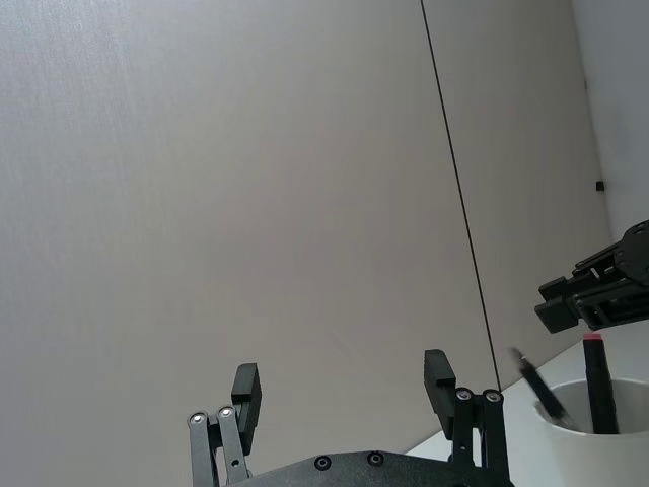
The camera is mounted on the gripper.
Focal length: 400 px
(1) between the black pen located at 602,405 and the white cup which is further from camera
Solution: the black pen
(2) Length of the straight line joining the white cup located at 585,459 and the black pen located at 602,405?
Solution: approximately 6.3 cm
